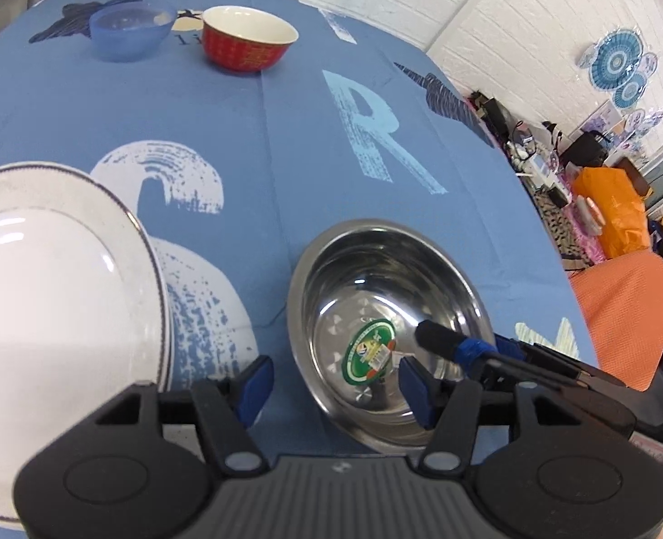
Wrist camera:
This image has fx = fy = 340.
(1) Is the steel bowl at (389, 297) at a shallower depth than the blue tablecloth at (266, 129)? True or false?
Solution: True
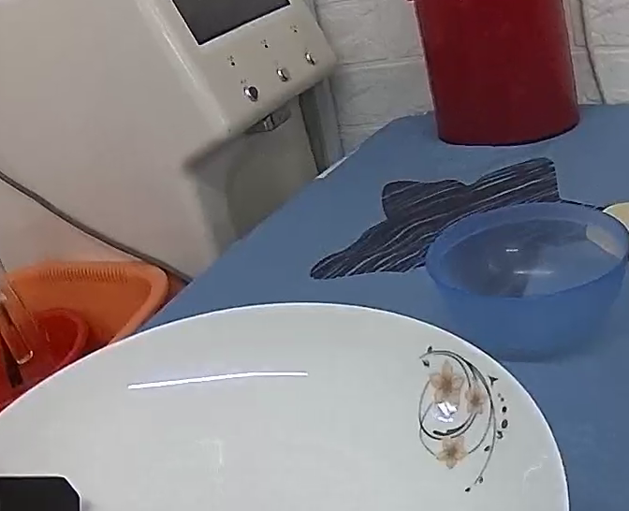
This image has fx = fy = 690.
(2) Is the large white floral plate at (281, 462) at a shallower depth than the point at (374, 209)? True or false?
Solution: True
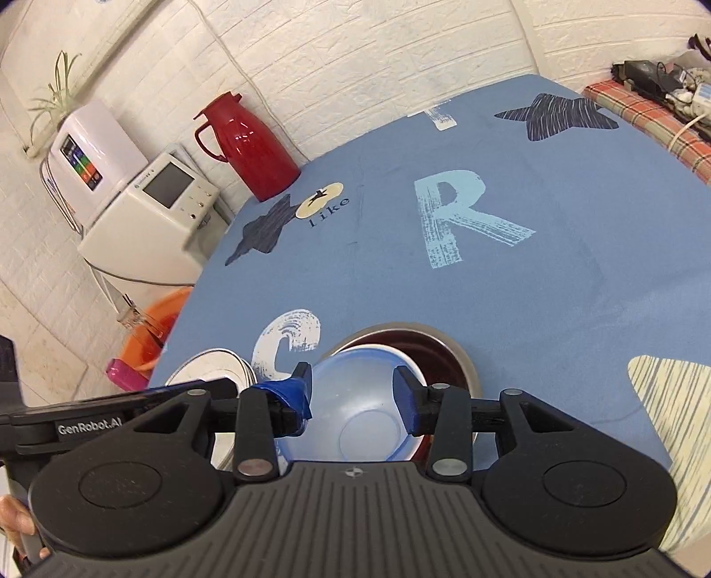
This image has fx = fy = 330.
(3) Is the point at (306, 144) at a shallower depth than the blue tablecloth at (391, 276)? True or false?
Solution: False
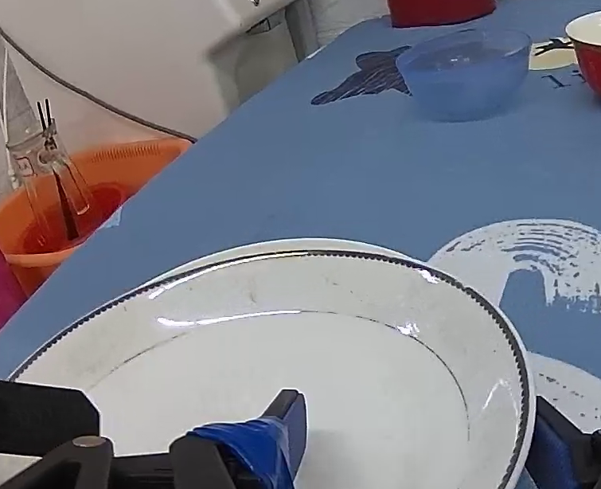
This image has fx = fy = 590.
(4) Is the point at (143, 92) at a shallower depth than the blue bowl at (463, 73)? True or false?
Solution: False
